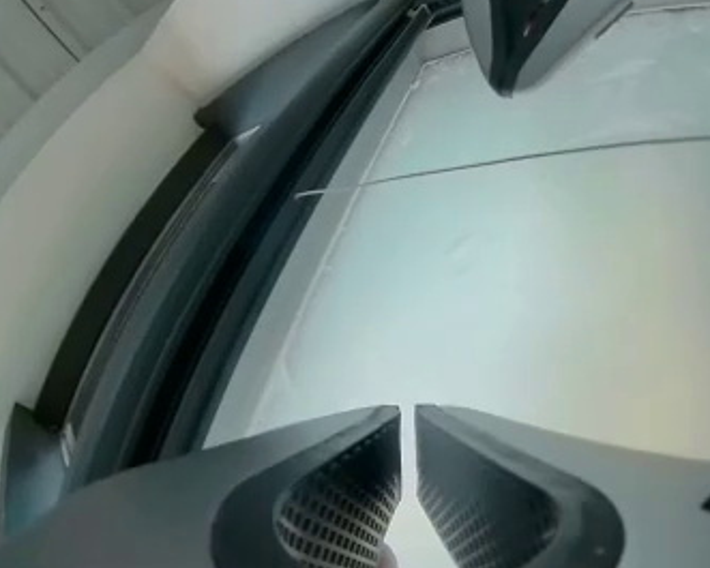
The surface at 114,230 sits twenty-nine inches from the camera.
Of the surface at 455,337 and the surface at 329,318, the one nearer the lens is the surface at 455,337.
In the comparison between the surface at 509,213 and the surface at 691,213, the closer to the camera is the surface at 691,213.
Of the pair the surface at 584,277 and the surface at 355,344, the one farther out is the surface at 355,344.
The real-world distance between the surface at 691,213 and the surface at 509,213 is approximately five inches.
